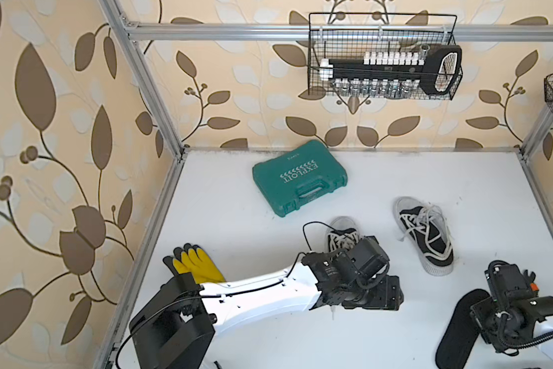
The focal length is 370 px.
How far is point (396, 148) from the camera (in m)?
1.245
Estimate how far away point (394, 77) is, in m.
0.873
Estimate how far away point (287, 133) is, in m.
1.205
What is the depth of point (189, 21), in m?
0.932
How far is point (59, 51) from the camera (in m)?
0.738
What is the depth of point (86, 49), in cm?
82.3
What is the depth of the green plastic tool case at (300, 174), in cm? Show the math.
Real span ≈ 24.9 cm
Endpoints: (265, 192), (336, 156)
Apparent span = sqrt((336 - 265)^2 + (192 - 156)^2) = 80 px
Depth = focal length * real span / apparent span = 370 * 24.9 / 80 = 115.2 cm
